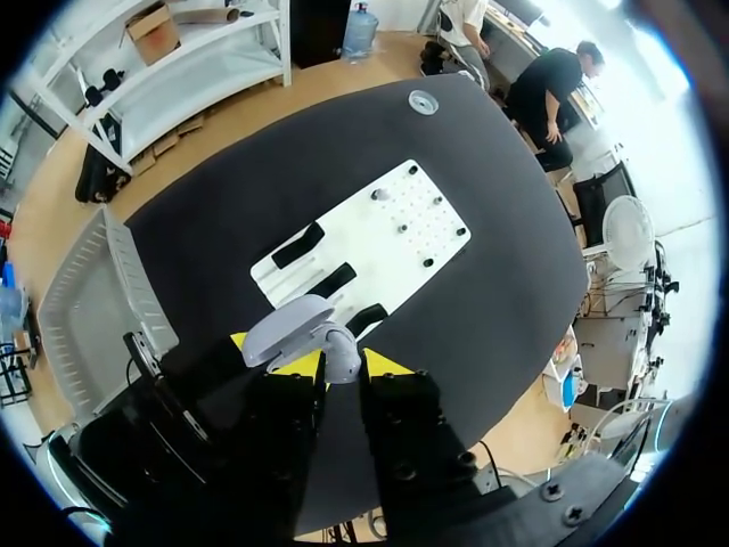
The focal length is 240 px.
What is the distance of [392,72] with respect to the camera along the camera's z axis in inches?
50.56

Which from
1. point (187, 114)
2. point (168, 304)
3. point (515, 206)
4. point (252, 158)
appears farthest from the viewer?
point (187, 114)

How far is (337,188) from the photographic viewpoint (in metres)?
0.33

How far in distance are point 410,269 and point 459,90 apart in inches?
18.36

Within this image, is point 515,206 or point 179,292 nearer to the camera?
point 179,292

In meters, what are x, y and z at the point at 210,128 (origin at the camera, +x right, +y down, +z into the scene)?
(-0.807, -0.794, 1.046)

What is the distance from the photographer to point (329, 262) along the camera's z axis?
0.31 meters

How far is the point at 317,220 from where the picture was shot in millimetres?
313

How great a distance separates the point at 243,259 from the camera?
29.8cm

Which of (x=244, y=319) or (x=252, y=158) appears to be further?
(x=252, y=158)

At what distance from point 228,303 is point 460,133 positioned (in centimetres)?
50.1

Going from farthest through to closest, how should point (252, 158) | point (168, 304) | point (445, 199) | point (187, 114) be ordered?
point (187, 114) → point (445, 199) → point (252, 158) → point (168, 304)

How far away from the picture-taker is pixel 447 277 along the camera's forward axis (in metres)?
0.34

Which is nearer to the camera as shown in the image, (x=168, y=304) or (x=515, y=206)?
(x=168, y=304)

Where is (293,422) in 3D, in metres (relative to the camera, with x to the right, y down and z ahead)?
(-0.018, 0.049, 0.063)

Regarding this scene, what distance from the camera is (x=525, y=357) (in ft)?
1.15

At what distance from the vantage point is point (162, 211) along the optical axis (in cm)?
28.4

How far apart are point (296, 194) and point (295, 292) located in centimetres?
13.5

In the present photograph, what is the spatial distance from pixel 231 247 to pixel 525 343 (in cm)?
52.7

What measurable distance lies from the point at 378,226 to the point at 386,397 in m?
0.27

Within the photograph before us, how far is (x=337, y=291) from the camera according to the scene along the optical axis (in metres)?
0.30

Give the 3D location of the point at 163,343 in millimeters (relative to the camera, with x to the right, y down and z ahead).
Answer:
(-235, 98, 224)

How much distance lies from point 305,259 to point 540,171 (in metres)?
0.59
